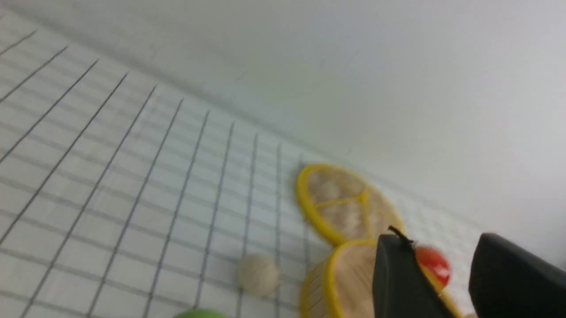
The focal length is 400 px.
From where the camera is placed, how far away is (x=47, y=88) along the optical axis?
1.807 feet

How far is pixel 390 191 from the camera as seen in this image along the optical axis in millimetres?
870

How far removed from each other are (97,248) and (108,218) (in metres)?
0.04

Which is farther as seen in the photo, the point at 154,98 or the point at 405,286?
the point at 154,98

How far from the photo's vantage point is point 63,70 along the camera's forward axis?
1.962 ft

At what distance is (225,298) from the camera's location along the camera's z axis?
1.488 feet

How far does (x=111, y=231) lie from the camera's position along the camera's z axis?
0.44 m

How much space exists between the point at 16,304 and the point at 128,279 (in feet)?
0.32

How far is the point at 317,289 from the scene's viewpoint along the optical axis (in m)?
0.48

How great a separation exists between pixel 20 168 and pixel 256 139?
38.6 centimetres

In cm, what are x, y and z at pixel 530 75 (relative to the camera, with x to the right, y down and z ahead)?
(45.1, -16.3, 73.7)

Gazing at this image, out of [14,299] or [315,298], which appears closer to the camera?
[14,299]

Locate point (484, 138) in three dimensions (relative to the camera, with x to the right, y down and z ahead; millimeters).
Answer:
(409, -52, 823)

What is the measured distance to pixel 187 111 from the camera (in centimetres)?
68.9

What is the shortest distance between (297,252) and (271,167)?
179mm

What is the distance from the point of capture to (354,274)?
514 millimetres
